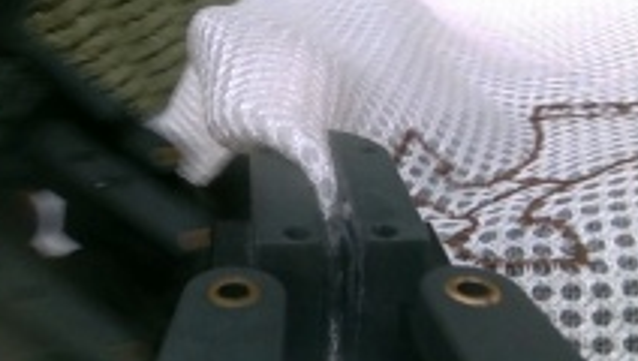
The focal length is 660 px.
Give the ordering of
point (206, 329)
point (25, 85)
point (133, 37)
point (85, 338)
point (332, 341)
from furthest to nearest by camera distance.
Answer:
point (133, 37) > point (25, 85) > point (85, 338) > point (332, 341) > point (206, 329)

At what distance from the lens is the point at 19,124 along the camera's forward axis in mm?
143

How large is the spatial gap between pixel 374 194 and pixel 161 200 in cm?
6.8

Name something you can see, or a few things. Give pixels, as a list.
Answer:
- mesh bag [582, 88]

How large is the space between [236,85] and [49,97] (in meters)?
0.061

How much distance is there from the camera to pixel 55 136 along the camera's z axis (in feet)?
0.485

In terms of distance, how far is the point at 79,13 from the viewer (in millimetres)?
260

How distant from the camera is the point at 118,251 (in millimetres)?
145

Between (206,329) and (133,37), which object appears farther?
(133,37)

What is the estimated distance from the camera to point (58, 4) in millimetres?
253

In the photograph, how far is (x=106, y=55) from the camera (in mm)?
278

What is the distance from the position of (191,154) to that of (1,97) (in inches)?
1.80

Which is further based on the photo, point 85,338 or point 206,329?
point 85,338

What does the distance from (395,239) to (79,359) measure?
6.9cm

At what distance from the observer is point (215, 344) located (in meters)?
0.063

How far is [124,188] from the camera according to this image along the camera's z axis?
14.2 cm

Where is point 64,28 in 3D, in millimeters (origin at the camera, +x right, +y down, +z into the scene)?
(-106, -63, 261)

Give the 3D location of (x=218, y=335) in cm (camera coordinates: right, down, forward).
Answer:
(-1.0, 1.5, 6.4)
